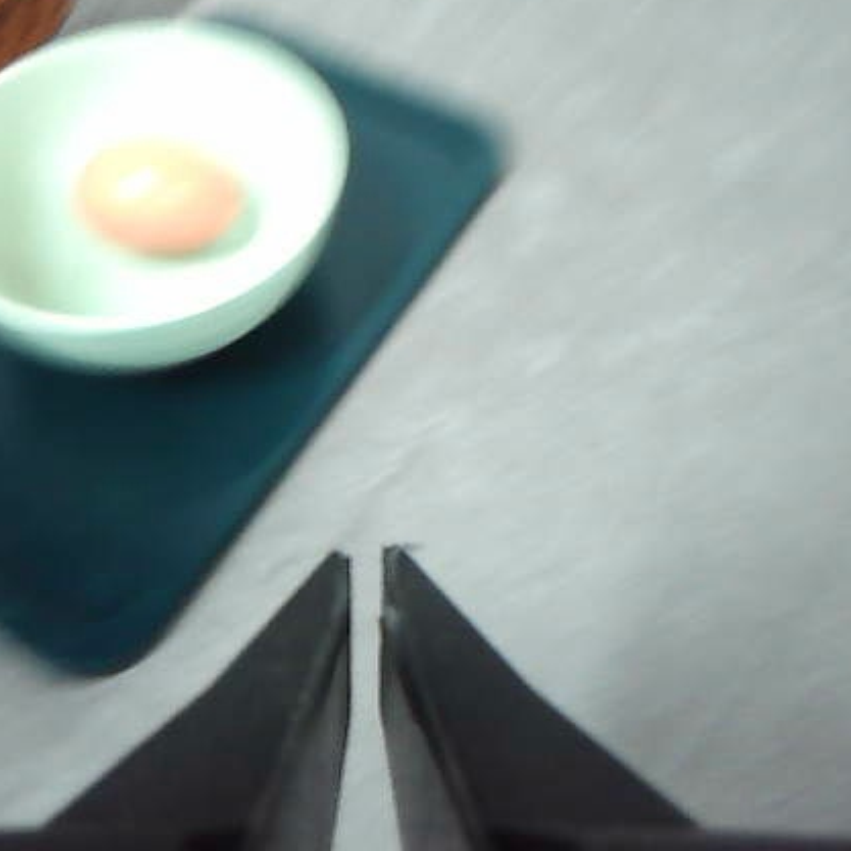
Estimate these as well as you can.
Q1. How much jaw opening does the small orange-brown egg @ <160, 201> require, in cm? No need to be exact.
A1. 4 cm

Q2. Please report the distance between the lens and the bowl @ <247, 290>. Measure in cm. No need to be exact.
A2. 28 cm

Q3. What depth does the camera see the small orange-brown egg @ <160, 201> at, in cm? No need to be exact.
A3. 32 cm

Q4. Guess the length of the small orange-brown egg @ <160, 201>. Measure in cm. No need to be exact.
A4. 6 cm

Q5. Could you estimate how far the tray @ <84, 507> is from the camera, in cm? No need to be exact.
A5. 29 cm

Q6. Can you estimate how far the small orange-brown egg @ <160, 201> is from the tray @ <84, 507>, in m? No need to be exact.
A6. 0.11 m

